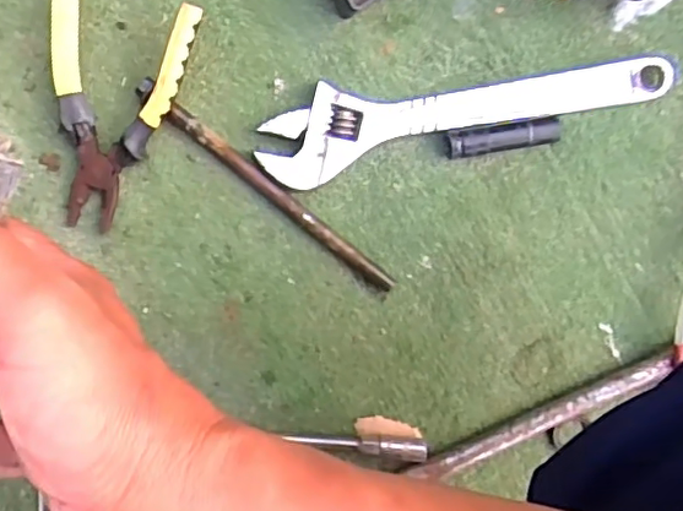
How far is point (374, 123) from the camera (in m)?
0.478
